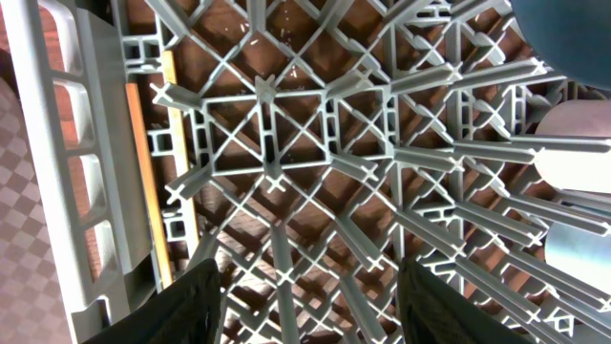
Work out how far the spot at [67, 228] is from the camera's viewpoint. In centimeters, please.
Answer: 14.9 cm
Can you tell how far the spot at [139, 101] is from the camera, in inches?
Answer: 8.6 in
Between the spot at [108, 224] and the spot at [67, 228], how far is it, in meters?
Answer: 0.036 m
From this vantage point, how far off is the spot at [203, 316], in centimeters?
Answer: 8.1 cm
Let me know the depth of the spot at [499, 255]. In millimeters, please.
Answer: 290 mm
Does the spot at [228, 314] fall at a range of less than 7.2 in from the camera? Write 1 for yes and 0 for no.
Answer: 0
